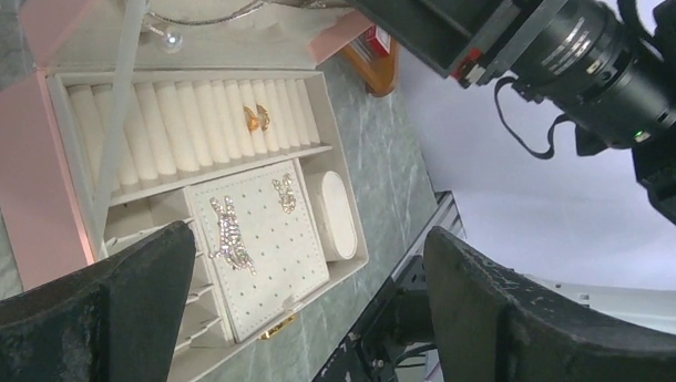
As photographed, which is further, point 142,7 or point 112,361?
point 142,7

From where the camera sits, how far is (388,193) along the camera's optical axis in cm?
64.3

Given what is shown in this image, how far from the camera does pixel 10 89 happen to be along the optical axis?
22.4 centimetres

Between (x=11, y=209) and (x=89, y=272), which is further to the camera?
(x=11, y=209)

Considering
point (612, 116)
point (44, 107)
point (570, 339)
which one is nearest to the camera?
point (570, 339)

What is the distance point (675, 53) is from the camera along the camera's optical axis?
245 millimetres

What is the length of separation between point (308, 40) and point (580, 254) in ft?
2.010

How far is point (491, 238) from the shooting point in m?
0.827

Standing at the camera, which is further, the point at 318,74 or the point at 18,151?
the point at 318,74

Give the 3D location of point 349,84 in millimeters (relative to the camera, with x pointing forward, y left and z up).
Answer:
(599, -14, 134)

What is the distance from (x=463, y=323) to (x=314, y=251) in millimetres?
255

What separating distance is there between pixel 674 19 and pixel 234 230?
266 millimetres

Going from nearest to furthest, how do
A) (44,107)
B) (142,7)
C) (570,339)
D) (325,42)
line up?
(570,339) < (142,7) < (44,107) < (325,42)

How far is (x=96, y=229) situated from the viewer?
0.213 m

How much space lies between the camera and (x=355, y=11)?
0.341 meters

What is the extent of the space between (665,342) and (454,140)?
0.746m

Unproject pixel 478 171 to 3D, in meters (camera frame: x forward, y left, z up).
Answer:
(0.789, -0.229, 0.033)

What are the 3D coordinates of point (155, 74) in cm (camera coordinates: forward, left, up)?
(27.1, 10.5, 6.7)

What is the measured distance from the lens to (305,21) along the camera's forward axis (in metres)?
0.320

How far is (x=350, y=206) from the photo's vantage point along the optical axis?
0.398 metres

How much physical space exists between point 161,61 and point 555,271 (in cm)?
72.6

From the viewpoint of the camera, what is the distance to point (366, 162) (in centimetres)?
60.5

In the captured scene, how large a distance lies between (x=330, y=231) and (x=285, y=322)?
0.259ft
